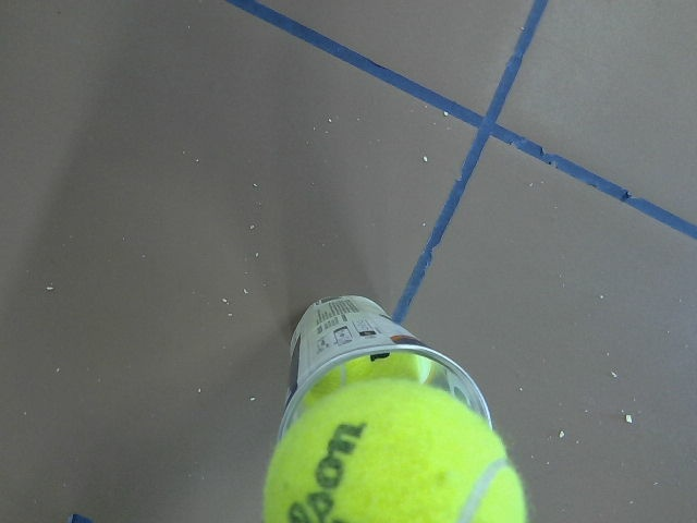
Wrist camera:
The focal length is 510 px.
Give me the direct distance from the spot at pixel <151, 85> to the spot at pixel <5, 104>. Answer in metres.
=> 0.101 metres.
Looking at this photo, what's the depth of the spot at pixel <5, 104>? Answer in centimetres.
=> 35.3 centimetres.
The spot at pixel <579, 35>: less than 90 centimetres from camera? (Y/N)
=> Y.
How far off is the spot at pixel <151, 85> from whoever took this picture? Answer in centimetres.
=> 36.3 centimetres.
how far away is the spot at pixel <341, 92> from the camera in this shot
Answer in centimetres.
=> 37.6 centimetres.
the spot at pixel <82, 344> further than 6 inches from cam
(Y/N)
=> Y.
